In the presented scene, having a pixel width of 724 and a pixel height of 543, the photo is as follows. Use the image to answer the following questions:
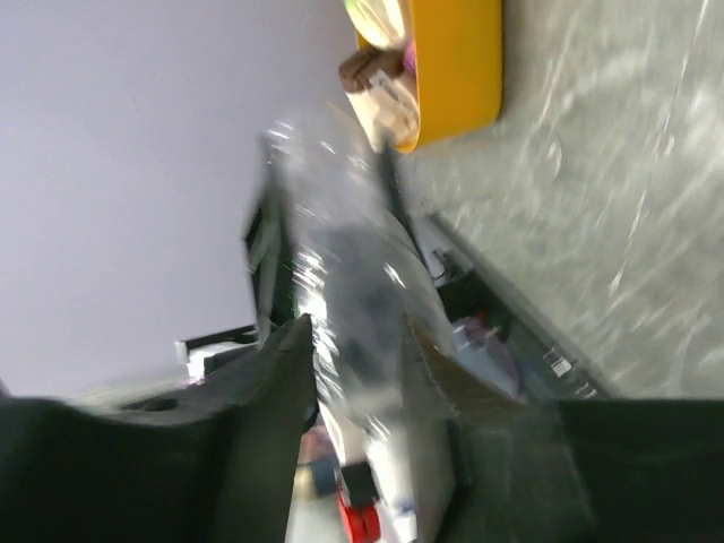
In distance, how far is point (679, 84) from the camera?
0.32 metres

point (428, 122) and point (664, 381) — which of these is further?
point (428, 122)

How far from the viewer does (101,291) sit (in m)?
0.81

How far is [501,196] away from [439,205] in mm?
209

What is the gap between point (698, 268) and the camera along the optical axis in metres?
0.34

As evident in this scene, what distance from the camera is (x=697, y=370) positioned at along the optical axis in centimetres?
36.3

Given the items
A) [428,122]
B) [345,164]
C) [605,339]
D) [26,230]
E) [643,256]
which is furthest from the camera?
[26,230]

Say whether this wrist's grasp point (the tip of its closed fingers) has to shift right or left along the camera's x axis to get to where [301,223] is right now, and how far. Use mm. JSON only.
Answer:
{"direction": "left", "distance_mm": 26}

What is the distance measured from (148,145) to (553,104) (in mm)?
608

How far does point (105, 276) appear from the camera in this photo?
79.8 centimetres

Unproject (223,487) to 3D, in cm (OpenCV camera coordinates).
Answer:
(-2.2, 3.3, 6.6)

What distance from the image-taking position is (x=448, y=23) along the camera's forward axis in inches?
18.22

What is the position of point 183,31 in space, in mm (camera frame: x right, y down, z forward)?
(-281, -359, 664)

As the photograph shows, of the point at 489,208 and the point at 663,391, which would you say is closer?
the point at 663,391

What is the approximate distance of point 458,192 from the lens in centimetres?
70.9

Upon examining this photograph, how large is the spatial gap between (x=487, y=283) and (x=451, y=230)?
0.412 feet

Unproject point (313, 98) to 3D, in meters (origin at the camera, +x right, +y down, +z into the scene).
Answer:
(-0.099, -0.296, 0.773)

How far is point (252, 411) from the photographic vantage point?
0.263 ft

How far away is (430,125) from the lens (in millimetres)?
500

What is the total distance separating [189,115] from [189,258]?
25.7cm

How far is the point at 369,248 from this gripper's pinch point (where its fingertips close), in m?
0.06

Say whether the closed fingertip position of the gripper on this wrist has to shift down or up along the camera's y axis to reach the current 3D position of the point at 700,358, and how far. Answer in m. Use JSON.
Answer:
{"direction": "down", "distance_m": 0.054}

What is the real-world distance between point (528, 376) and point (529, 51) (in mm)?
415

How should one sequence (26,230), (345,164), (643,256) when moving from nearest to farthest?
(345,164) → (643,256) → (26,230)

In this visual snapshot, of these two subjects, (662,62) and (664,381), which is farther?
(664,381)

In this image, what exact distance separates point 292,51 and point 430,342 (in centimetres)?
73.1

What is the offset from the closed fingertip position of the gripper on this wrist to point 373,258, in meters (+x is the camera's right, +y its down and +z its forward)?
(0.007, -0.023, 0.049)
